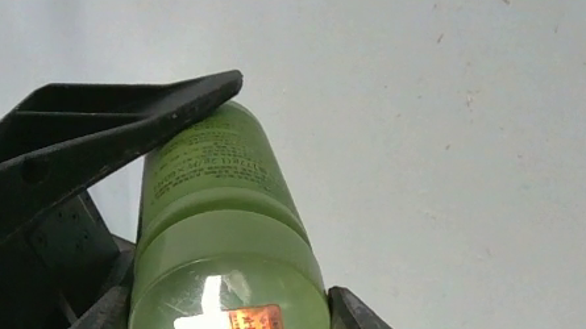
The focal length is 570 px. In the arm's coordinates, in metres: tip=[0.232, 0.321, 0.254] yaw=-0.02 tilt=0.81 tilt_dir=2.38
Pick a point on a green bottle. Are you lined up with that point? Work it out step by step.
Green bottle: pixel (229, 308)
Going straight down, the gripper lands at: (234, 300)
Offset right in the picture ≈ 0.010 m
Offset up in the picture ≈ 0.007 m
Picture right, in the arm's axes = (cos(yaw), sin(yaw)) = (cos(-0.02), sin(-0.02)) = (1.000, -0.020)
Picture up, in the arm's axes = (-sin(yaw), cos(yaw)) = (0.020, 1.000)
Move = offset right × picture right + offset up × picture up = 0.010 × (1.000, -0.020) + 0.007 × (0.020, 1.000) = (0.010, 0.007) m
Goal = tip + move = (0.232, 0.321) + (0.010, 0.007) = (0.242, 0.328) m
Distance to move = √(0.010² + 0.007²) = 0.012 m
Lined up (within 0.02 m)? 0.012 < 0.02, so yes
